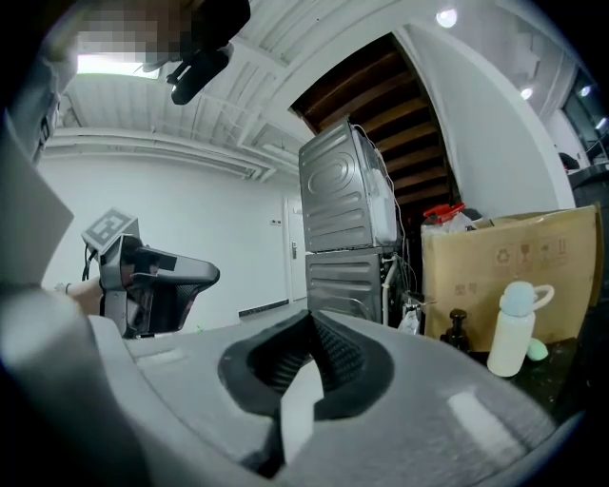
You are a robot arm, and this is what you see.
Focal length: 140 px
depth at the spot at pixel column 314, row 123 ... 1.49 meters.
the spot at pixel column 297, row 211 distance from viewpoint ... 3.01 meters.
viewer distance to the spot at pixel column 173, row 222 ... 1.53 meters.
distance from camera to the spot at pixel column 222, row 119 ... 1.41 meters.
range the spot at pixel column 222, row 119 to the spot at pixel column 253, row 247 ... 1.96 meters.
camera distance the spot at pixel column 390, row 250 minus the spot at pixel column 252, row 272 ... -1.49 meters.
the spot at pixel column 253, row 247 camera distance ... 2.28 meters.
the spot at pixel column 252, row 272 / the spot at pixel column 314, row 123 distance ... 2.31 meters.
